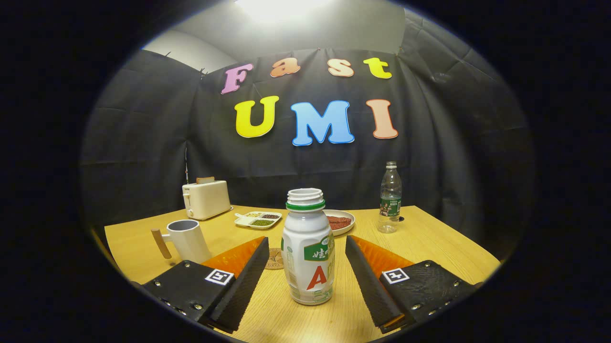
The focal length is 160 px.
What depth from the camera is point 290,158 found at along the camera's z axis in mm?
868

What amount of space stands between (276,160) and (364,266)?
852mm

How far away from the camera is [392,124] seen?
760 mm

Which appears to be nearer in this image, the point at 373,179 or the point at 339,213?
the point at 339,213

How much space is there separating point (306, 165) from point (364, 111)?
0.497 m

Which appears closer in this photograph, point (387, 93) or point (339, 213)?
point (339, 213)

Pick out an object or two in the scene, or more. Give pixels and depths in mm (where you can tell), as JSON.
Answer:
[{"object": "divided tray", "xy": [258, 219], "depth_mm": 498}, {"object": "wooden counter", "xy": [444, 248]}, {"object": "shallow plate", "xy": [342, 231], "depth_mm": 387}, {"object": "cup", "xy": [186, 239], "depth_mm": 191}, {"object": "clear water bottle", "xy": [390, 198]}, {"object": "round coaster", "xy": [275, 260], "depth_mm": 284}]

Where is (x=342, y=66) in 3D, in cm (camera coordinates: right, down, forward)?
(23.1, -87.3, 78.8)

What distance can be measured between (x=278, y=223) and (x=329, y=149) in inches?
20.76

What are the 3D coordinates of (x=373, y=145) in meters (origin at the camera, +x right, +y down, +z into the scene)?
(0.348, -0.201, 0.790)

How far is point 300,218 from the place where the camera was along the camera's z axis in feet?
0.440

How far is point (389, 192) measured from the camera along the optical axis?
36.6 cm

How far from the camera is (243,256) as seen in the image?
100 millimetres

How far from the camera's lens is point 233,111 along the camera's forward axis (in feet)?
3.102

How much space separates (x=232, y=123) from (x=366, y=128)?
2.902ft

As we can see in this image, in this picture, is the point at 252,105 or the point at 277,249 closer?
the point at 277,249

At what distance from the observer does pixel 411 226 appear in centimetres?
37.6

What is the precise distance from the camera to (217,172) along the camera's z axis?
982 millimetres
